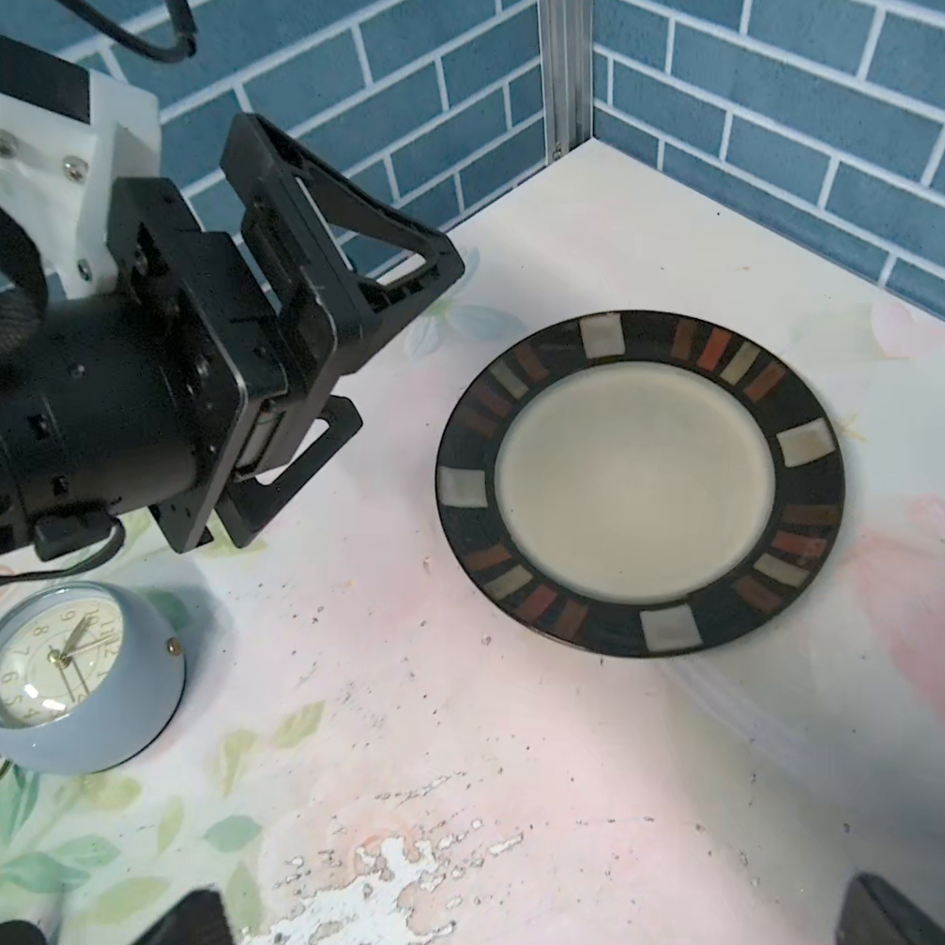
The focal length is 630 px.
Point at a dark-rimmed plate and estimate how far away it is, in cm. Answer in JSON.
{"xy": [639, 481], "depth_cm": 36.8}
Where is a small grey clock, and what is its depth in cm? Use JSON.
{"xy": [67, 678], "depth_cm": 30.1}
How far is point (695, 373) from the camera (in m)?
0.397
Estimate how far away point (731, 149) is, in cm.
50.0
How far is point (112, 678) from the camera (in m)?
0.295
